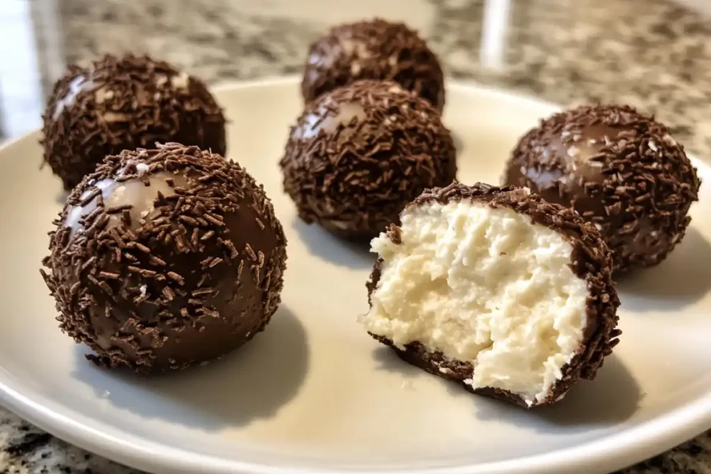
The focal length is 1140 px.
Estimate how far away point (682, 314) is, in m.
0.173
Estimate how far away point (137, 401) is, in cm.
15.4
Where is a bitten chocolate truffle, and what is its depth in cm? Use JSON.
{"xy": [494, 292], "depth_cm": 15.7}
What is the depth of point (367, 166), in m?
0.182
